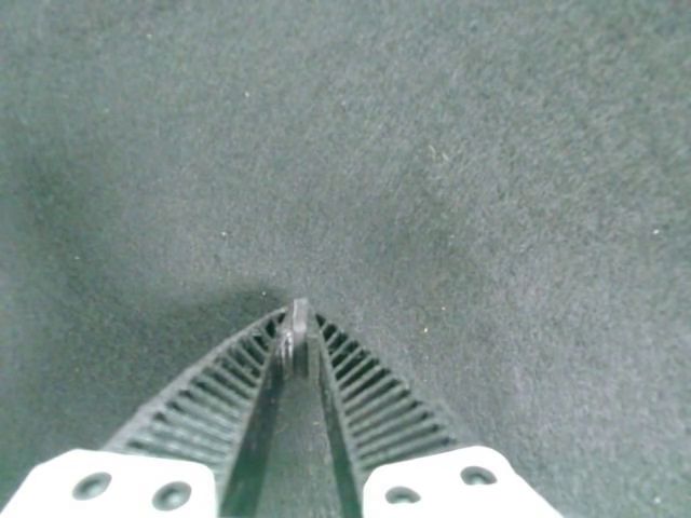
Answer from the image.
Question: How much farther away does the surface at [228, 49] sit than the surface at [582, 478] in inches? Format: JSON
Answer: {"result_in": 0.9}

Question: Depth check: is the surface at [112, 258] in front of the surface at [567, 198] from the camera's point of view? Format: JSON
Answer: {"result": false}

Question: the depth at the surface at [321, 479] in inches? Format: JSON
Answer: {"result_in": 5.7}

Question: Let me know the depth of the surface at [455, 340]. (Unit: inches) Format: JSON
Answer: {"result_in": 5.5}

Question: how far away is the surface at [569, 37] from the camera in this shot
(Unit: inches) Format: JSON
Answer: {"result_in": 5.5}

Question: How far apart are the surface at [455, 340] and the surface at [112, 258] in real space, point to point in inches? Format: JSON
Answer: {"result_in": 4.4}

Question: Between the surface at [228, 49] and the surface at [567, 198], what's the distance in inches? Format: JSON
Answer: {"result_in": 4.5}

